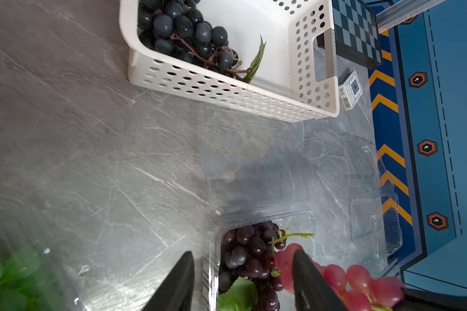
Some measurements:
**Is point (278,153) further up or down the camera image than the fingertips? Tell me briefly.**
Point (278,153) is further up in the camera image.

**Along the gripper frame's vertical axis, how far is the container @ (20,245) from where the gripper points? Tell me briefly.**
Move the gripper 4.1 centimeters down.

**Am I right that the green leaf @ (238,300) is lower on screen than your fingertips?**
Yes.

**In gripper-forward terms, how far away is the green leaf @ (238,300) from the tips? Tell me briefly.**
Around 5.2 centimeters forward.

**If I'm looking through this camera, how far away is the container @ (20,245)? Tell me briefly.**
About 15.0 centimeters.

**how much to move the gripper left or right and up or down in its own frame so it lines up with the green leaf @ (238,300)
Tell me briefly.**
Shift 0.7 centimeters to the left and 13.3 centimeters down.

